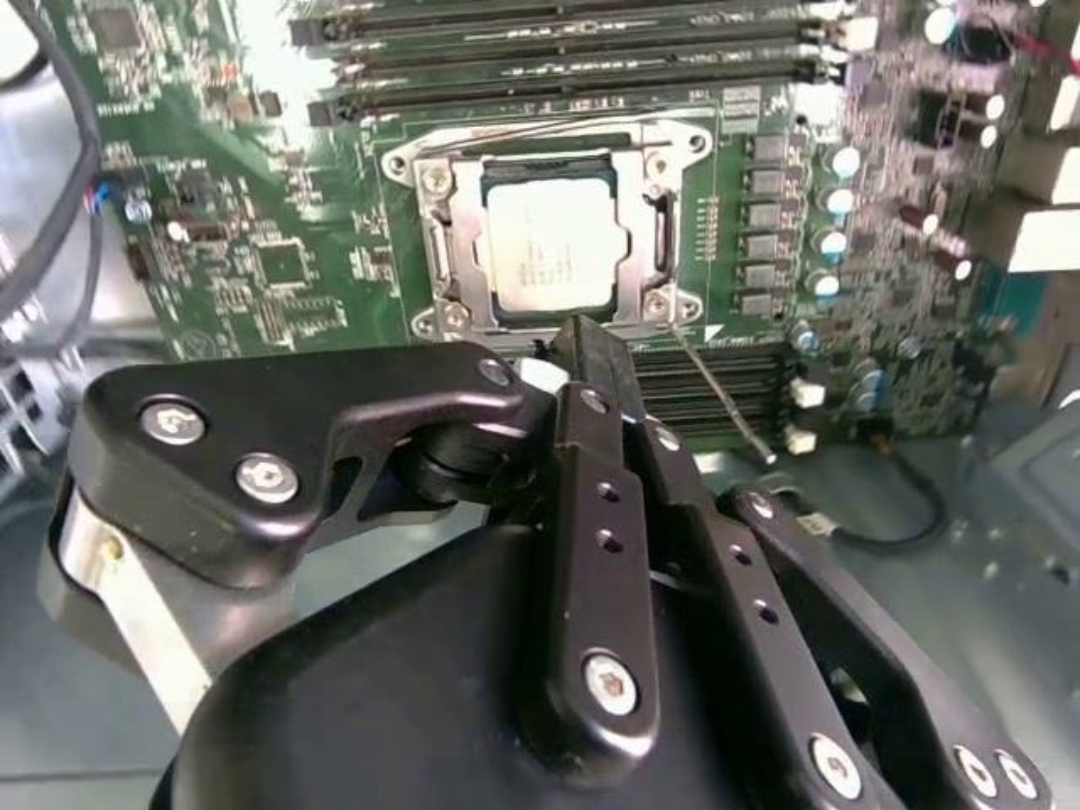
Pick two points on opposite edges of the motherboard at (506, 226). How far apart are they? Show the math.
Real size ≈ 28.2 cm
Opposite edges: (124, 226), (1020, 226)
Size in the image = 1020 − 124 = 896 px
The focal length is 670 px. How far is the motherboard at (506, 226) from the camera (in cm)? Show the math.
Distance from the camera = focal length × real size / size in the image = 670 × 28.2 / 896 = 21.1 cm
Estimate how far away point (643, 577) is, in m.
0.079
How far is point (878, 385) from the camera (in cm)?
24.4
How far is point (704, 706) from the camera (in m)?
0.073
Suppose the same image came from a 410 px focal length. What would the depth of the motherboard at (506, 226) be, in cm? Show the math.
Distance from the camera = focal length × real size / size in the image = 410 × 28.2 / 896 = 12.9 cm
